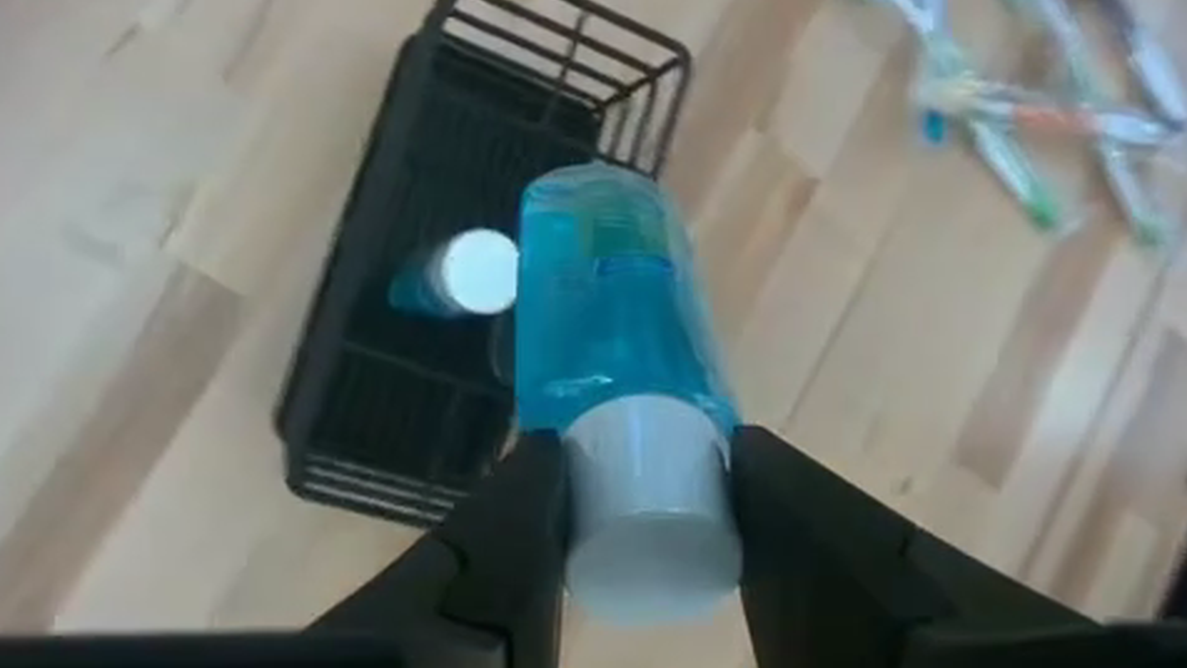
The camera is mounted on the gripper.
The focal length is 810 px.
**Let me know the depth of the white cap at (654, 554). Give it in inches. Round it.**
That's 4 inches.

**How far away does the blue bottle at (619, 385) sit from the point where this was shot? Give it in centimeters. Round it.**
Around 11 centimeters.

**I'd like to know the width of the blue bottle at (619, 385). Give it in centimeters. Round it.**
About 3 centimeters.

